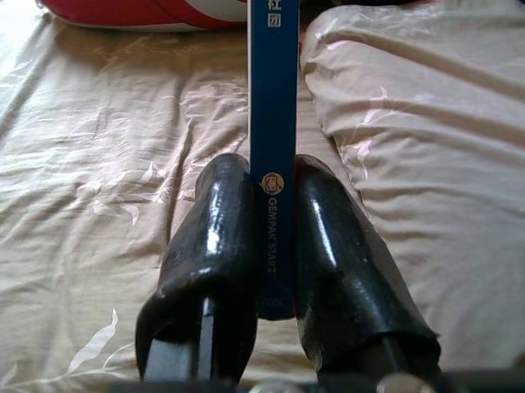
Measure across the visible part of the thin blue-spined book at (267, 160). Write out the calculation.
Physical size ~ 1.0 cm
Endpoints: (249, 160), (294, 160)
Size in the image = 294 - 249 = 45 px
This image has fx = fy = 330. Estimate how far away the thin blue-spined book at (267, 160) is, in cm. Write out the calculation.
Distance = focal length * physical size / size in the image = 330 * 1.0 / 45 = 7.3 cm
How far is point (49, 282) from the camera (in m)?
0.383
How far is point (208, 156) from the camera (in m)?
0.495
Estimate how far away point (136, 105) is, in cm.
57.0
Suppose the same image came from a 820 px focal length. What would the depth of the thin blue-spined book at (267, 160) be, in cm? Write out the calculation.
Distance = focal length * physical size / size in the image = 820 * 1.0 / 45 = 18.2 cm
